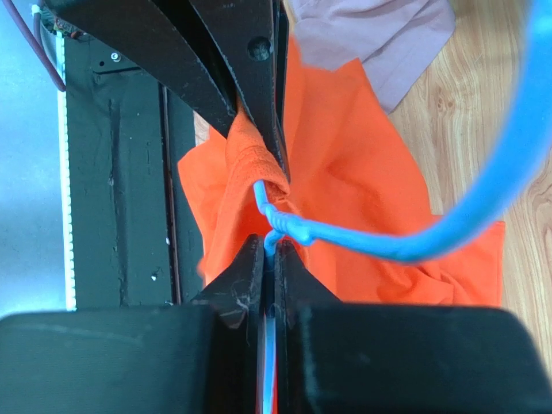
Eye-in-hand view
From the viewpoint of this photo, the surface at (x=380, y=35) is 15.3 inches away.
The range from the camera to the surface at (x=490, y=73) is 15.2 inches.
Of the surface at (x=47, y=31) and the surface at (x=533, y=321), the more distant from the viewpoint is the surface at (x=47, y=31).
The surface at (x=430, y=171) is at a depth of 15.2 inches.
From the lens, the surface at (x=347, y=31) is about 15.3 inches away.
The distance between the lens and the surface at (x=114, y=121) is 17.0 inches.
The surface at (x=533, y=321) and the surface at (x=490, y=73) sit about 10.1 inches from each other.
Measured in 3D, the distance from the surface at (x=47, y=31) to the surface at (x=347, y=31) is 14.3 inches.
